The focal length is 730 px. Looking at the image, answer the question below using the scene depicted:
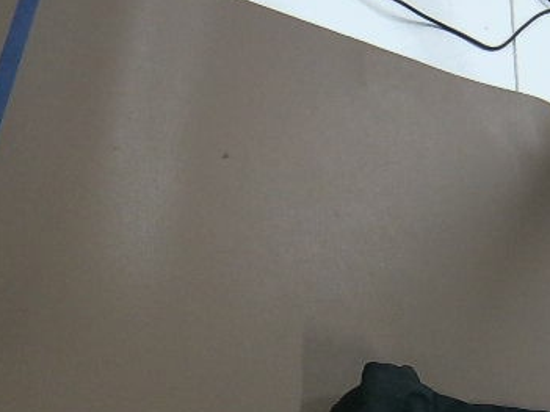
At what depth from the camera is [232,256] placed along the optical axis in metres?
0.384

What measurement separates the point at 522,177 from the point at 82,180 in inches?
11.24

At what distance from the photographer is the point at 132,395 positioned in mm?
332

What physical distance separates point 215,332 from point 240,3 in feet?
0.705

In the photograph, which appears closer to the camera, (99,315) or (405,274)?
(99,315)

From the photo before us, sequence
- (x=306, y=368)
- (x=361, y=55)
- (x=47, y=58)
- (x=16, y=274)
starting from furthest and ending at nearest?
(x=361, y=55)
(x=47, y=58)
(x=306, y=368)
(x=16, y=274)

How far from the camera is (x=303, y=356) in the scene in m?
0.373

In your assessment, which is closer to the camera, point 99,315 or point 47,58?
point 99,315

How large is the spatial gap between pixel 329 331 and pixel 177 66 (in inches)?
6.83

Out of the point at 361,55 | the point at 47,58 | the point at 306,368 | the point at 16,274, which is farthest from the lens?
the point at 361,55

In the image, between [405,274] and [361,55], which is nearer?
[405,274]

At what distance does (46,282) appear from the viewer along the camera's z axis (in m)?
0.342

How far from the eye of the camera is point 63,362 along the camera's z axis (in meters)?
0.328

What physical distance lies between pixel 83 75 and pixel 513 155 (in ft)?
0.917

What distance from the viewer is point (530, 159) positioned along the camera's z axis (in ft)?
1.626

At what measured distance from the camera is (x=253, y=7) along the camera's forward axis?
468 millimetres

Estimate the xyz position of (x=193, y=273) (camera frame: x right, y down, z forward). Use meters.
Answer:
(-0.042, 0.034, 0.371)

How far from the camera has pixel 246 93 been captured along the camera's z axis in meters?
0.436

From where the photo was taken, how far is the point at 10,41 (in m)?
0.394

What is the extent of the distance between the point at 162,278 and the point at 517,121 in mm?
282

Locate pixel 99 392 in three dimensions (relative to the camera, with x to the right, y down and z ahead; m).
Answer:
(-0.080, 0.085, 0.327)

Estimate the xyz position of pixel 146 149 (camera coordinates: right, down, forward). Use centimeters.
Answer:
(-6.8, -3.0, 39.4)

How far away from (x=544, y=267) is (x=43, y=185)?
0.304 m
